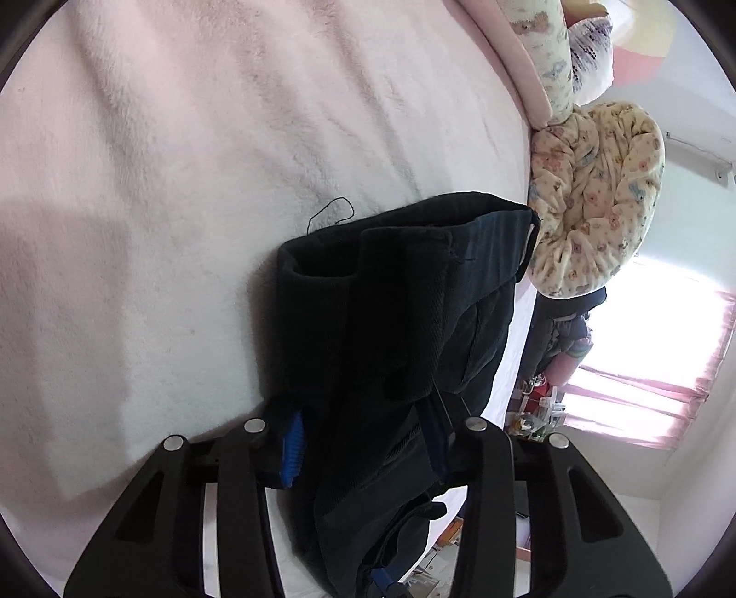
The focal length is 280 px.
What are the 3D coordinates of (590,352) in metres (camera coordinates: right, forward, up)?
(1.990, 1.910, -0.449)

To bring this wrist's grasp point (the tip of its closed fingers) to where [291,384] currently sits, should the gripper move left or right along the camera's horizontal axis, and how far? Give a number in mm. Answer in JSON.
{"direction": "left", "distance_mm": 26}

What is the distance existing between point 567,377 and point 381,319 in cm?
205.4

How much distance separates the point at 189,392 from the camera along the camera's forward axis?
74 millimetres

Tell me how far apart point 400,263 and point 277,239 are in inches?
1.64

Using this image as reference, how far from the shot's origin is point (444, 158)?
168 mm

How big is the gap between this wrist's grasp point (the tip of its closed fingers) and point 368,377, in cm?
4.2

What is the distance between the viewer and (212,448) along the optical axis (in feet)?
0.23

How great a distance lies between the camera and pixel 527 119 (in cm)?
42.8

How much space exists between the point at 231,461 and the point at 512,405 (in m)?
2.56

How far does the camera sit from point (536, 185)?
0.49 m

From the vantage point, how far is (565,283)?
521 mm

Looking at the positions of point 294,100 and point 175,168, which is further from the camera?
point 294,100

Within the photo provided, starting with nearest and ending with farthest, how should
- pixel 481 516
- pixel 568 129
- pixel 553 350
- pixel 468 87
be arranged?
pixel 481 516
pixel 468 87
pixel 568 129
pixel 553 350

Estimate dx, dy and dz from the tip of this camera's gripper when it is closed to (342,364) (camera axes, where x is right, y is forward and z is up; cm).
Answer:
(-0.7, -4.4, 1.5)

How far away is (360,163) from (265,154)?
0.05 metres

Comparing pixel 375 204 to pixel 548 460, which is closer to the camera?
pixel 548 460

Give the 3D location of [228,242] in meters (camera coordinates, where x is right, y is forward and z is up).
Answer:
(-0.040, 0.076, 0.017)

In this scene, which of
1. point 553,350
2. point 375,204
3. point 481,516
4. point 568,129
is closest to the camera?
point 481,516

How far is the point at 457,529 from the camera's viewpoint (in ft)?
6.15

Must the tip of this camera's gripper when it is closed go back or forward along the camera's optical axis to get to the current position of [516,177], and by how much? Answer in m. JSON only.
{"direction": "forward", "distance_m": 0.249}

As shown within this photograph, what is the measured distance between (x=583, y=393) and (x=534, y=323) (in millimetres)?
1344

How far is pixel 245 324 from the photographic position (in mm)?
88

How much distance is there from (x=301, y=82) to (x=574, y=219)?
641 mm

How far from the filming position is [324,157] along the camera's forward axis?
0.10m

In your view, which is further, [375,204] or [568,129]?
[568,129]

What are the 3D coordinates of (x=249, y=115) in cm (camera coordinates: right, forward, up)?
(-3.5, 6.8, 5.6)
